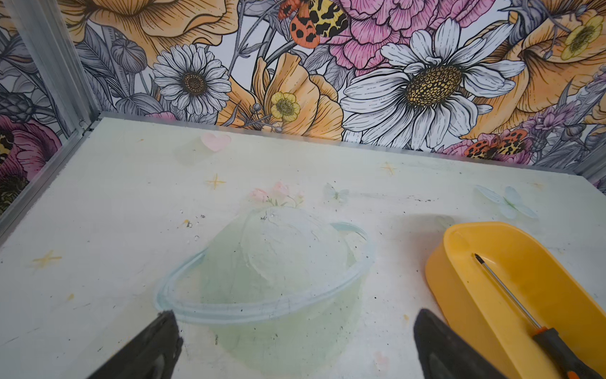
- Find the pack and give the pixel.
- no pack in view
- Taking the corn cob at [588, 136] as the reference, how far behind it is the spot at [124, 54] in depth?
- not visible
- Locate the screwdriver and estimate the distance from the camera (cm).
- [557, 349], 30 centimeters
